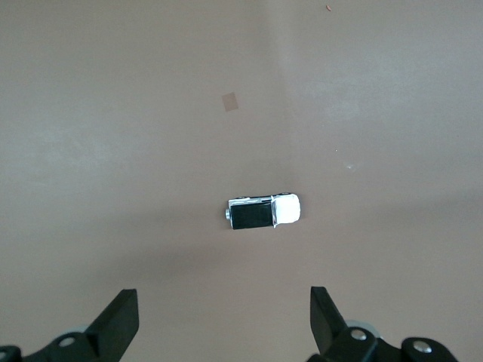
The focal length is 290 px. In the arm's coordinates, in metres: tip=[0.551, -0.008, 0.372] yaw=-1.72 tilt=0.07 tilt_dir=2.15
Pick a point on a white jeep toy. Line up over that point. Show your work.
White jeep toy: at (263, 212)
Spot straight below the gripper: (248, 190)
Error right in the picture ≈ 0.026 m
Error up in the picture ≈ -0.031 m
Picture right, in the arm's axes = (cos(yaw), sin(yaw)) = (cos(-1.72), sin(-1.72)) = (-0.149, -0.989)
Picture up, in the arm's axes = (-sin(yaw), cos(yaw)) = (0.989, -0.149)
Move = error right × picture right + error up × picture up = 0.026 × (-0.149, -0.989) + (-0.031) × (0.989, -0.149) = (-0.035, -0.021) m
Goal = tip + move = (0.551, -0.008) + (-0.035, -0.021) = (0.516, -0.029) m
Length of the move = √((-0.035)² + (-0.021)²) = 0.041 m
Lined up already (within 0.02 m)? 0.041 ≥ 0.02, so no
